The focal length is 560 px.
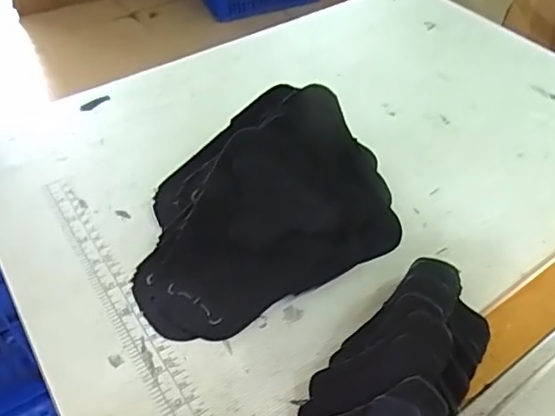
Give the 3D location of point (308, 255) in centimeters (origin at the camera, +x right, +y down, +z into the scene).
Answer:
(2.1, 3.2, 38.0)

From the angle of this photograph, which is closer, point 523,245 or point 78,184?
point 523,245

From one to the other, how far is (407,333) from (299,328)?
3.29 inches

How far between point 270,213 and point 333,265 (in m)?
0.058

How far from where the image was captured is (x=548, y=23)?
1.453 m

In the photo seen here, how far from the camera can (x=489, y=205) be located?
41.6cm

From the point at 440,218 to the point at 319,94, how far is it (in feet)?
0.436

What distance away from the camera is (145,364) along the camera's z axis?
0.350 metres

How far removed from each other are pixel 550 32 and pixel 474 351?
4.692ft

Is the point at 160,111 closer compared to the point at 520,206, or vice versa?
the point at 520,206

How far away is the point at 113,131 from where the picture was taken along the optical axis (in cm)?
51.9

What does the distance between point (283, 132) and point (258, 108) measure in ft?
0.129

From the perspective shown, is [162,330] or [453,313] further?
[162,330]

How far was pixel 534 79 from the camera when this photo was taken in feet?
1.732

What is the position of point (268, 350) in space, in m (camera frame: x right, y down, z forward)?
(-0.005, 0.089, 0.349)

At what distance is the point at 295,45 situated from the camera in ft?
1.884

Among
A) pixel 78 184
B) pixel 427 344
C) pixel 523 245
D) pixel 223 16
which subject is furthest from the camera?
pixel 223 16

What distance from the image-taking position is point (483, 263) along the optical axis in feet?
1.254

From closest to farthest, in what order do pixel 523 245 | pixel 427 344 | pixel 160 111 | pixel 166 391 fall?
pixel 427 344, pixel 166 391, pixel 523 245, pixel 160 111

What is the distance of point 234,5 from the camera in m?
2.183

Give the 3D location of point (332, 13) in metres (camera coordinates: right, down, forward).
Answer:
(0.061, -0.215, 0.616)

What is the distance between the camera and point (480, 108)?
0.503 metres

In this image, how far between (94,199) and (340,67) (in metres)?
0.272
